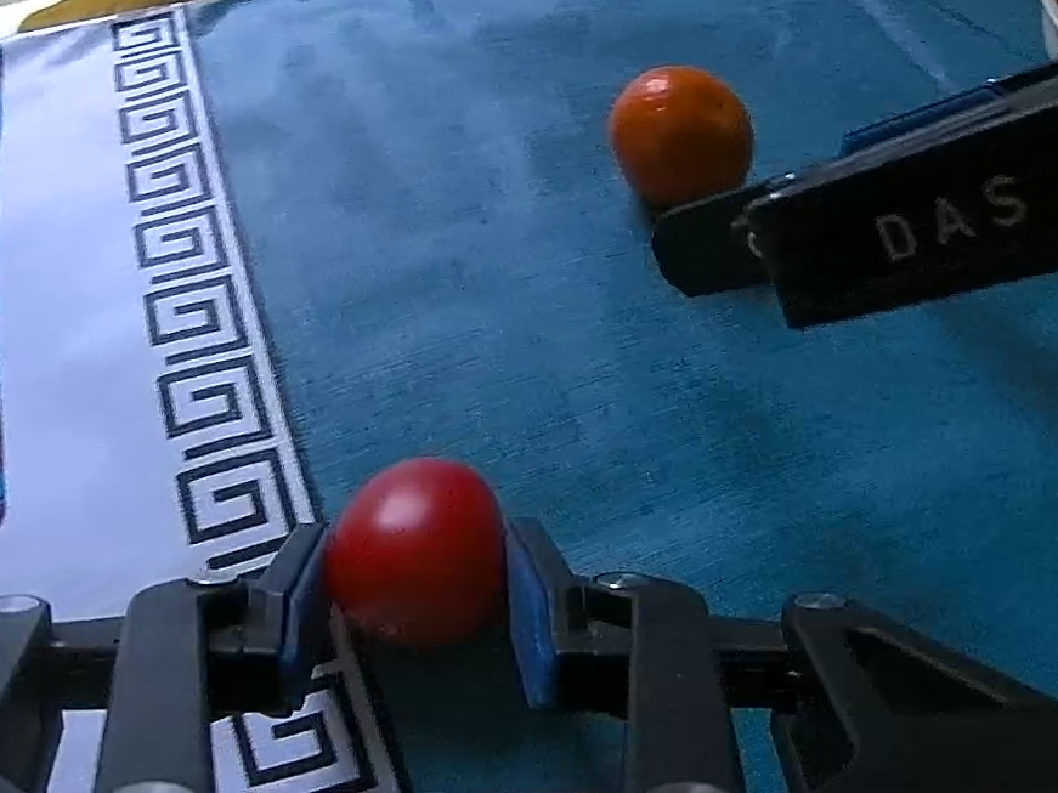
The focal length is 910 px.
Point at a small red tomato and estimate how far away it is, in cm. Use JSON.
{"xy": [418, 542], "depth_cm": 13.5}
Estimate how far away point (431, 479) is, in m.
0.141
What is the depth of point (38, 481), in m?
0.178
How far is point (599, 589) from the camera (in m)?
0.108
